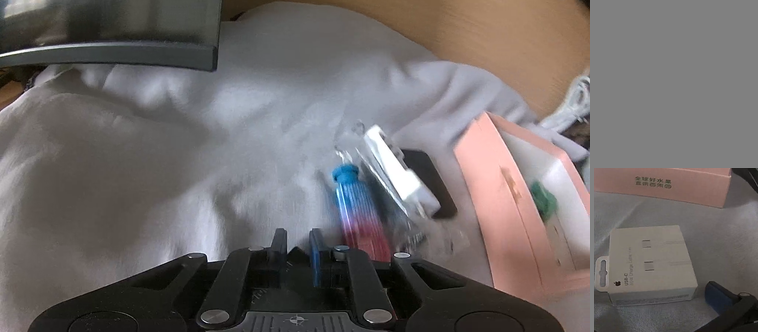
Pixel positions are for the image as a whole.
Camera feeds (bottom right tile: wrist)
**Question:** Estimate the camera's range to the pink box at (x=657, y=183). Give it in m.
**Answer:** From the viewpoint of this photo, the pink box at (x=657, y=183) is 0.227 m away.

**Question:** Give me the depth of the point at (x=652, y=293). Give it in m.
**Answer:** The point at (x=652, y=293) lies at roughly 0.129 m from the camera.

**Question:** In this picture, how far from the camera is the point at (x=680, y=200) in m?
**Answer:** The camera is separated from the point at (x=680, y=200) by 0.242 m.

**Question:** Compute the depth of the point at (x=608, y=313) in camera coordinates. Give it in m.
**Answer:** The range from the camera to the point at (x=608, y=313) is 0.132 m.

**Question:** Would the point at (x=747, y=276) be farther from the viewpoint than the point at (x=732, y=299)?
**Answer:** yes

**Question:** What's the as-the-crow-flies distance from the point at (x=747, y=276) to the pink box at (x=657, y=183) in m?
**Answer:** The real-world distance between the point at (x=747, y=276) and the pink box at (x=657, y=183) is approximately 0.157 m.

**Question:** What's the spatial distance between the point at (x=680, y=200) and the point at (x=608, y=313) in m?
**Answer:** Taking depth into account, the point at (x=680, y=200) and the point at (x=608, y=313) are 0.172 m apart.

